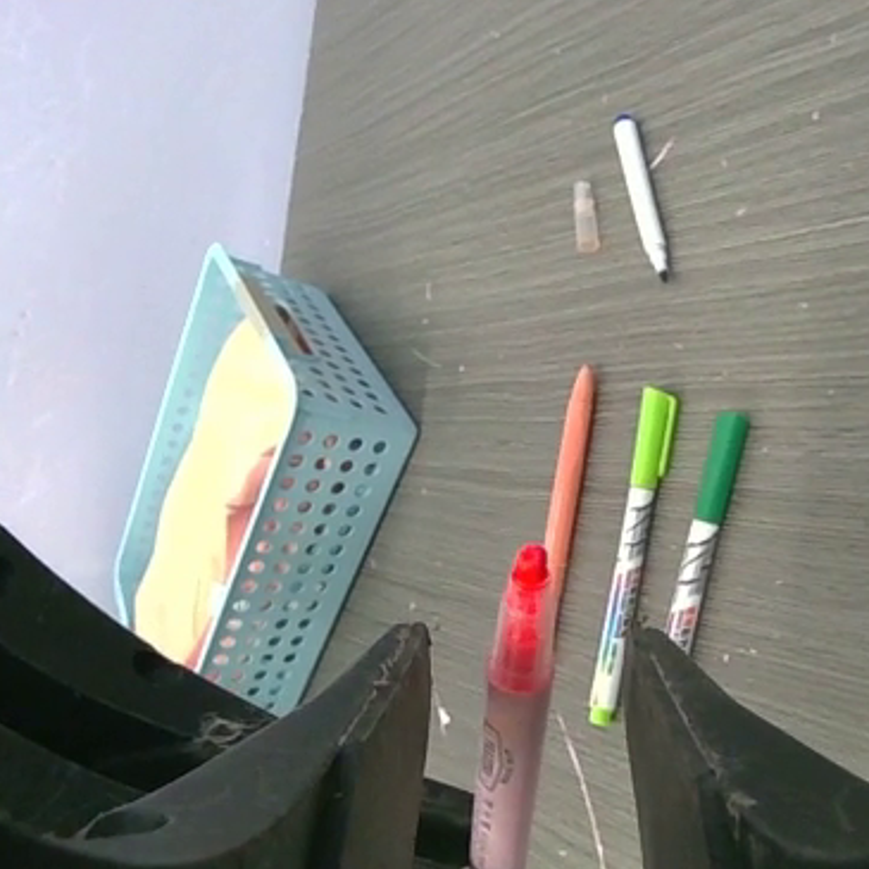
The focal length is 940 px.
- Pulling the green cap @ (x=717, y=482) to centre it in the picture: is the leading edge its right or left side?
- left
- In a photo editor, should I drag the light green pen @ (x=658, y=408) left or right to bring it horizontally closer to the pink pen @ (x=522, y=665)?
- left
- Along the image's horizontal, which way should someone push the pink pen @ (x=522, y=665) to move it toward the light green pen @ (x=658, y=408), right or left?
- right
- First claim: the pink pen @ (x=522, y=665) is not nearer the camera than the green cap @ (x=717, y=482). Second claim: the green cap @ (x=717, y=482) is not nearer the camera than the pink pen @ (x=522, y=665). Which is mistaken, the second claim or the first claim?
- the first claim
